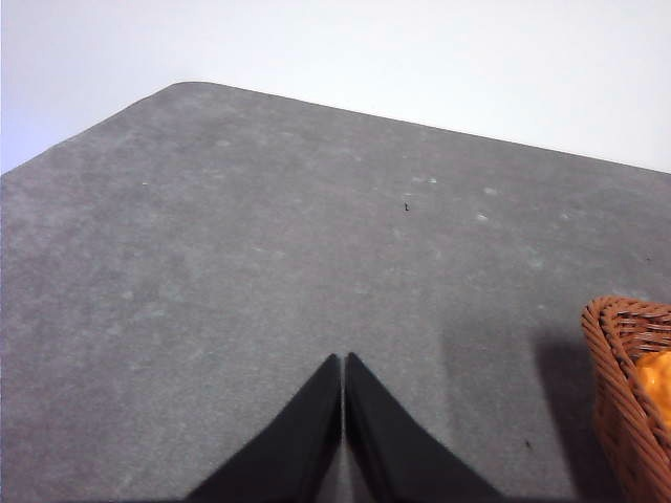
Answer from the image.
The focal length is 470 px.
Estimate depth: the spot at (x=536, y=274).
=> 41.9 centimeters
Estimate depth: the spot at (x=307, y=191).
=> 48.1 centimeters
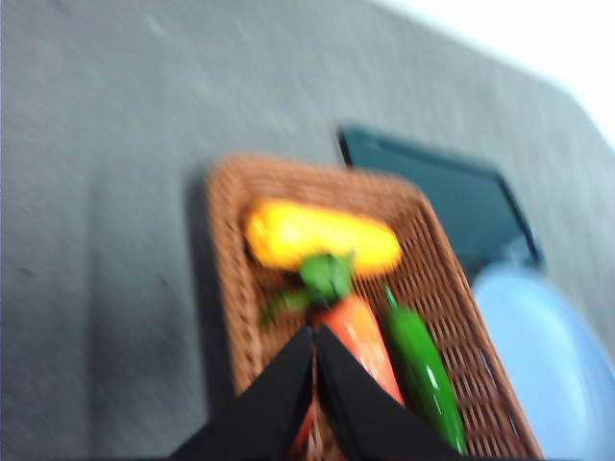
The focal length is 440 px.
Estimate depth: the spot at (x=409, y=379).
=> 31.1 centimeters
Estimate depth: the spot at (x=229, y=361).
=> 27.9 centimeters
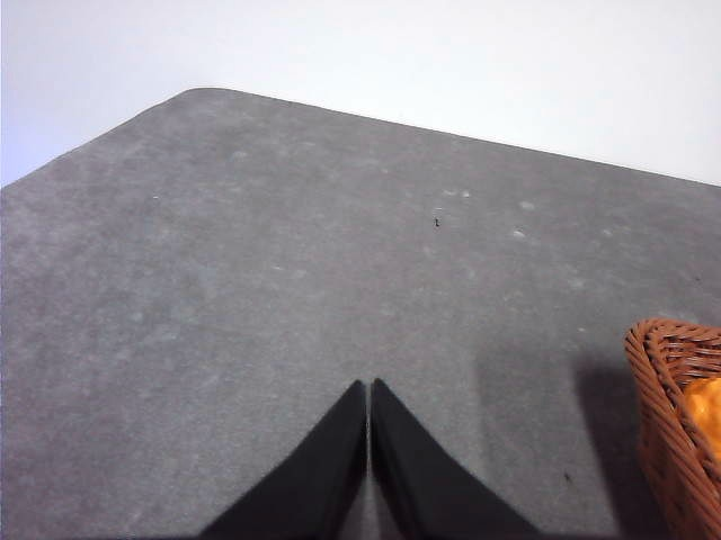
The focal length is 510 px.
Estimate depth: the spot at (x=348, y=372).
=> 30.2 centimeters
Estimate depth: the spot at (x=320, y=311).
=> 34.6 centimeters
